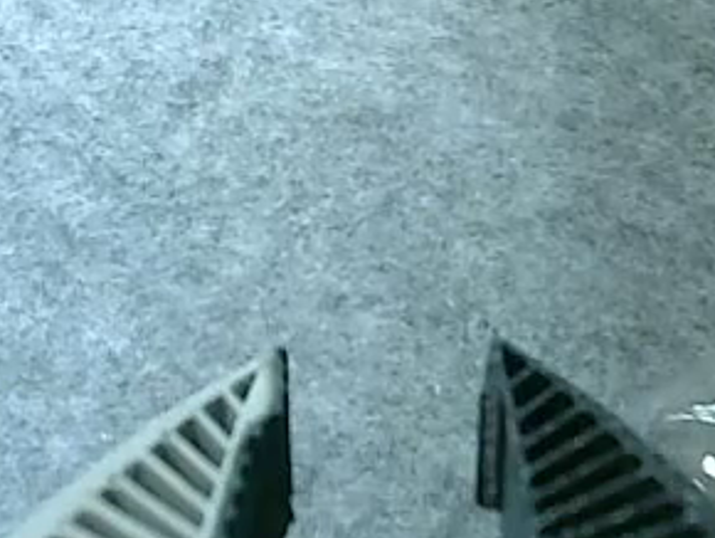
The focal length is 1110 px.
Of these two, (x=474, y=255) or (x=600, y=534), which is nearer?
(x=600, y=534)

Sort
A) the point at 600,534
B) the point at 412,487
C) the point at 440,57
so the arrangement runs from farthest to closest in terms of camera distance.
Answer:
1. the point at 440,57
2. the point at 412,487
3. the point at 600,534

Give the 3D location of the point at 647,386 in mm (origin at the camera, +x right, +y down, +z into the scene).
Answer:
(63, 25, 240)

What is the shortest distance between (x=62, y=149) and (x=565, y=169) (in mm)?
125

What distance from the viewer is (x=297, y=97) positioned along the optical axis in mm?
287

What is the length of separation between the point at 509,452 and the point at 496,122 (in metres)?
0.176

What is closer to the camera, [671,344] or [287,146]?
[671,344]

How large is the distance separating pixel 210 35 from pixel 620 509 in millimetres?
223

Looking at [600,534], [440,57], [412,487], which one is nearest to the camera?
[600,534]

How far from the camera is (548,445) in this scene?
0.377 ft

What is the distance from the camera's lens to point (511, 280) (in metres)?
0.255

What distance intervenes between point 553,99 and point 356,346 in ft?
0.295

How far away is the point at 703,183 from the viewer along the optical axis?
271mm

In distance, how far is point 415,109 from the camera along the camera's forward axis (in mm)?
285

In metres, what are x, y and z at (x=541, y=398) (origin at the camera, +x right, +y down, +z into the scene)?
(0.020, 0.014, 0.123)

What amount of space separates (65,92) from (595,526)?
22.1 centimetres

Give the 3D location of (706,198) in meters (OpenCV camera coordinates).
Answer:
(0.085, -0.017, 0.268)

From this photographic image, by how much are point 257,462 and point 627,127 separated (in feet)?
0.632

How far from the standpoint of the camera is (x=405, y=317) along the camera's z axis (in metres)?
0.250

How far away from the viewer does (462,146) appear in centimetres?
27.8

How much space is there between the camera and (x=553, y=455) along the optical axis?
11.3 cm

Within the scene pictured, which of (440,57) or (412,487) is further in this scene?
(440,57)

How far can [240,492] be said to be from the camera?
10.8 centimetres
